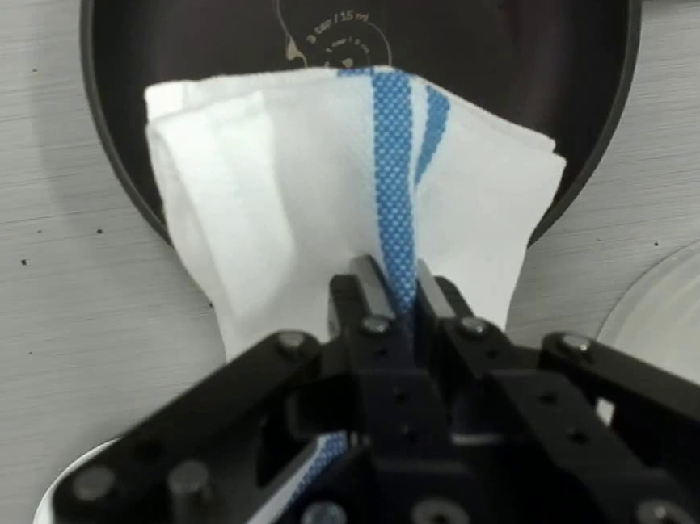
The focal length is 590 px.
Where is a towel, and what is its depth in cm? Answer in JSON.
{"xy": [310, 193], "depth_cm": 16.4}
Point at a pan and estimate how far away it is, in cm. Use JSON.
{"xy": [446, 23], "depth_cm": 36.9}
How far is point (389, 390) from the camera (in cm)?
9.9
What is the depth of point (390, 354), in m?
0.12
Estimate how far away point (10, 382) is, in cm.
42.9
